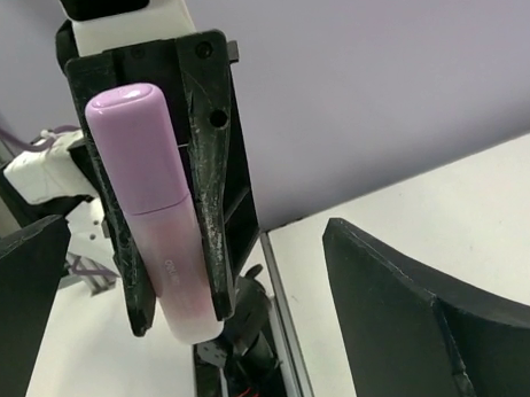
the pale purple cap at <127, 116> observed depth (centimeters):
12.8
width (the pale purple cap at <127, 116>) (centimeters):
2.3
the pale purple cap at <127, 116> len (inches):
1.6
